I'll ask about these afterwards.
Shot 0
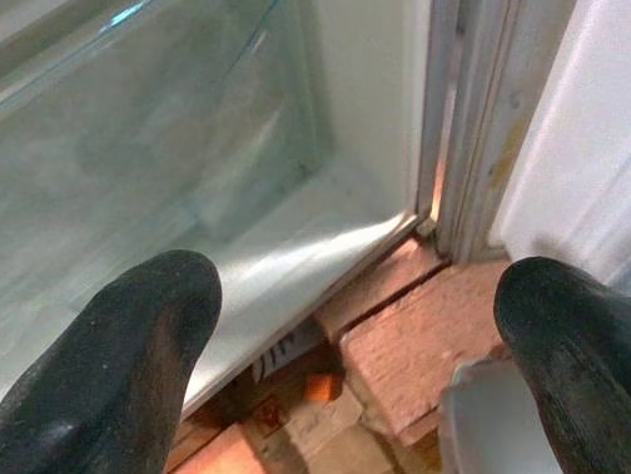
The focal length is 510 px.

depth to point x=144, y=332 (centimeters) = 6.7
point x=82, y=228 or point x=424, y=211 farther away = point x=424, y=211
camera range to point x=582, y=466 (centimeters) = 7.4
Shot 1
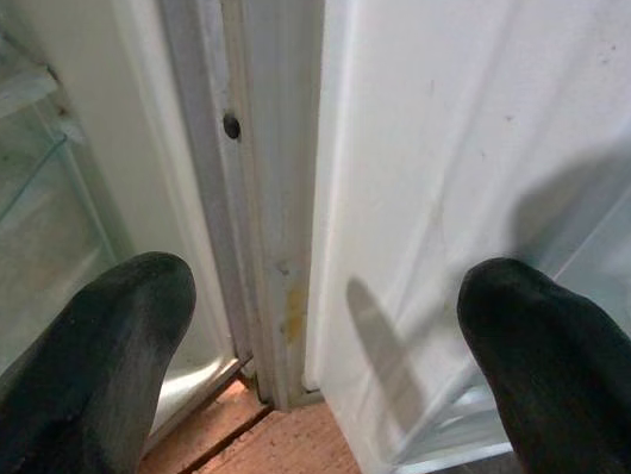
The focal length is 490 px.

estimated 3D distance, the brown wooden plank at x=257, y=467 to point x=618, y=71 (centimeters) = 38.7
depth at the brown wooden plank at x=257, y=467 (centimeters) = 38.5
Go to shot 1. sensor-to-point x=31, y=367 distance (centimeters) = 6.0
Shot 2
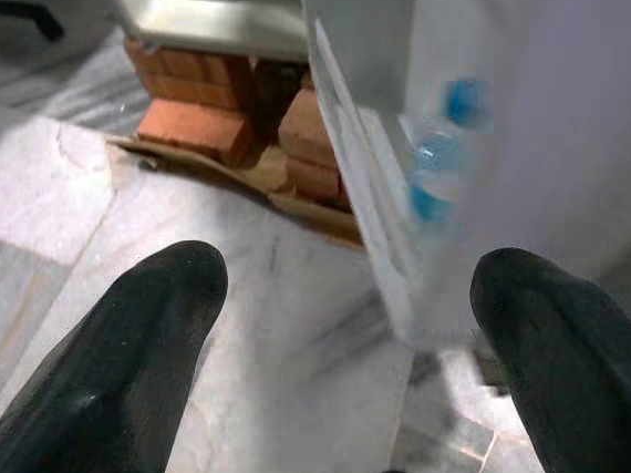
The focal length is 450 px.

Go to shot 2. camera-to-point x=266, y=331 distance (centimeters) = 74.7
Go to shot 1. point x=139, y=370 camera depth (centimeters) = 7.4
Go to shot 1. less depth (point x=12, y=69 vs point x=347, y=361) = point x=12, y=69
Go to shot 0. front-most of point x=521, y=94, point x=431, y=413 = point x=521, y=94
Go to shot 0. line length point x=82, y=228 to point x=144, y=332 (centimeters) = 29.8
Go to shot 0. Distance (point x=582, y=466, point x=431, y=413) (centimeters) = 36.2
